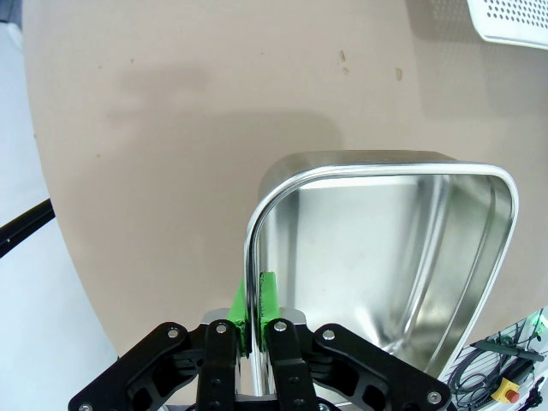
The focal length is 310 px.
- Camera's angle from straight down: 20°
